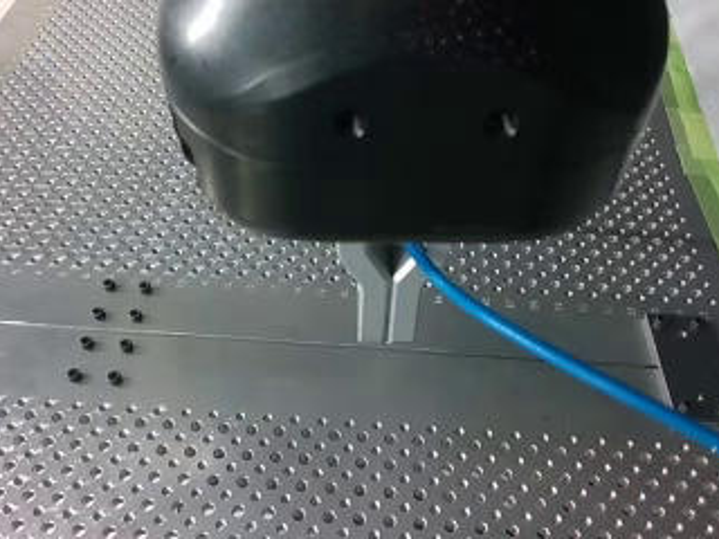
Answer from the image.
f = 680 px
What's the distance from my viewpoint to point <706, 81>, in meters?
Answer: Maybe 0.823 m.
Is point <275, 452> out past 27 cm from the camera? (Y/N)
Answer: Y
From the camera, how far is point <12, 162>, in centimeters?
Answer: About 67.0 cm.
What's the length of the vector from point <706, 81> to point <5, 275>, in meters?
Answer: Somewhere around 0.783 m.
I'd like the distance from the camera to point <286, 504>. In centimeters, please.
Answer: It's 45.0 cm away.
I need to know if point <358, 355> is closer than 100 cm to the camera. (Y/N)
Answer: Y
